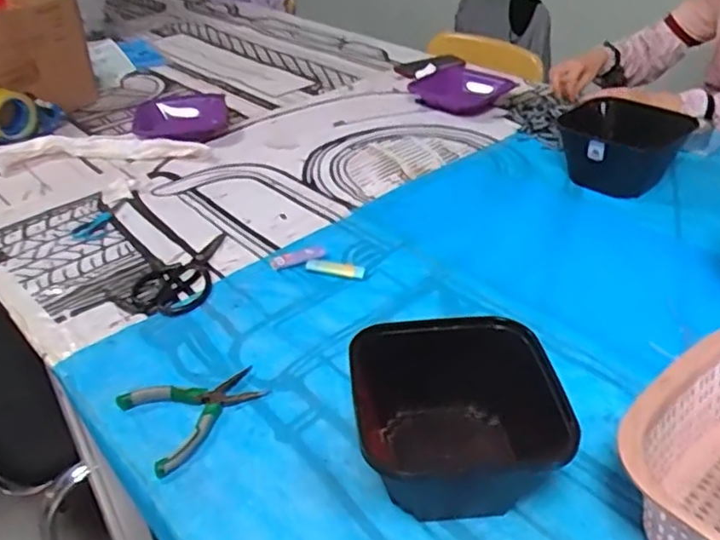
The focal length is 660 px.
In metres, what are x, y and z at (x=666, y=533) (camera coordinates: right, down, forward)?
(0.244, 0.210, 0.537)

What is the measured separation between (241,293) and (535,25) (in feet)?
6.00

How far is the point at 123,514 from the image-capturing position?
3.835ft

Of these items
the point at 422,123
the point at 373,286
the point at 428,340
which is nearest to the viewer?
the point at 428,340

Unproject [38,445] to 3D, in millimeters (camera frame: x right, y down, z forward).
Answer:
(-844, 462, 1705)

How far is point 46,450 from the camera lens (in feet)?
5.60

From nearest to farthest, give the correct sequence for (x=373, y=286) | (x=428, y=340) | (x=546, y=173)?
(x=428, y=340)
(x=373, y=286)
(x=546, y=173)

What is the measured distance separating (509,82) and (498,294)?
2.598ft

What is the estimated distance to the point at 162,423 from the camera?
723mm

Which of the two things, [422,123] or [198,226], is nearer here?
[198,226]

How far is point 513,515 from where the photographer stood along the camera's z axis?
0.61 metres

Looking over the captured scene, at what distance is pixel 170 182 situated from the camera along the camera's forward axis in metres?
1.30

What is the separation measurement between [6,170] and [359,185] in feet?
2.46

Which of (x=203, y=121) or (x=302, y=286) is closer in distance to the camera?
(x=302, y=286)

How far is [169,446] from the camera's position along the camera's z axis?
2.240ft

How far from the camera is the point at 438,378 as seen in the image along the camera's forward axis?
680 millimetres

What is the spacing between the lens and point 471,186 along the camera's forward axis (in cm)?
112.5

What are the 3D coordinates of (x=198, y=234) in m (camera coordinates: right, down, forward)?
(-0.268, -0.059, 1.081)

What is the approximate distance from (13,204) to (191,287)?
0.51 metres

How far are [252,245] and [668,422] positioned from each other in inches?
25.58

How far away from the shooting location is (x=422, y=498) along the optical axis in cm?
60.5

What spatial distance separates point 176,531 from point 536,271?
0.59 m

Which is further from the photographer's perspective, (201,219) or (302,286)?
(201,219)
